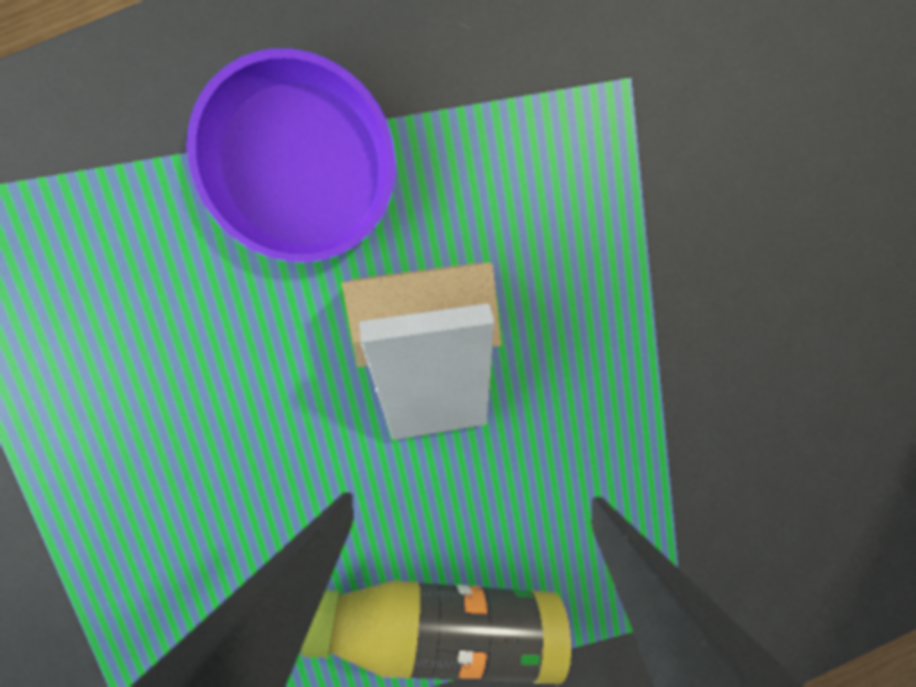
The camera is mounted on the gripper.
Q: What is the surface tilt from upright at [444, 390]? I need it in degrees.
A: 49°
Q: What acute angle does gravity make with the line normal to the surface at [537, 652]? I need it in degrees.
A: 23°
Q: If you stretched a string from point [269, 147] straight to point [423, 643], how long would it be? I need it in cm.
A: 25.0 cm
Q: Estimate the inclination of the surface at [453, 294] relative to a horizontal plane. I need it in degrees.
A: 0°
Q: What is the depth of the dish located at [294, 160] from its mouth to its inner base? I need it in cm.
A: 1.3 cm
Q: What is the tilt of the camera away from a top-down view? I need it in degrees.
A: 13°
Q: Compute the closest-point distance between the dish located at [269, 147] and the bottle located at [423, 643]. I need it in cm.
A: 17.1 cm
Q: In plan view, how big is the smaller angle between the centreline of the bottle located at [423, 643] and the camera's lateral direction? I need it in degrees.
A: 10°
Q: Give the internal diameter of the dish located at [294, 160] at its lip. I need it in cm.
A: 8.2 cm
